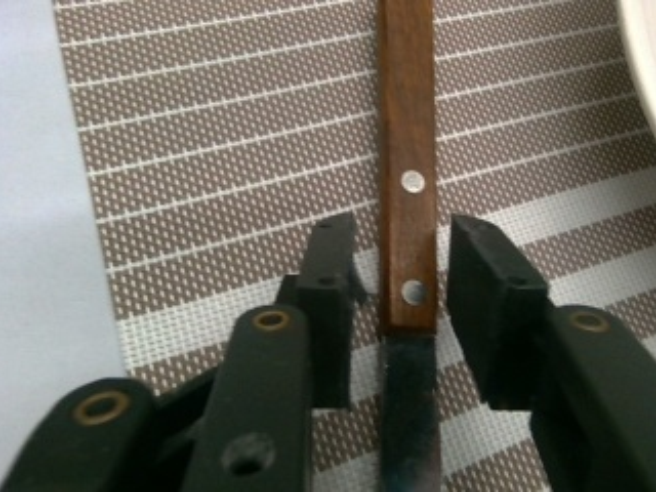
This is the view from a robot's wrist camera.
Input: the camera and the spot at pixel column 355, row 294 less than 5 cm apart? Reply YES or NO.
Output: NO.
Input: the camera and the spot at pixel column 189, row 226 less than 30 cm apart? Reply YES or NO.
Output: YES.
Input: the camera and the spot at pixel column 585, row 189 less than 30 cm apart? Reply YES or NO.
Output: YES.
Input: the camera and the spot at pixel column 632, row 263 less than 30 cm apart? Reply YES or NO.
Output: YES.
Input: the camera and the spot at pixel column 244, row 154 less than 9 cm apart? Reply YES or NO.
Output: NO.
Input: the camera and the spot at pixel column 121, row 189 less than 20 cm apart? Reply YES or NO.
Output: YES.
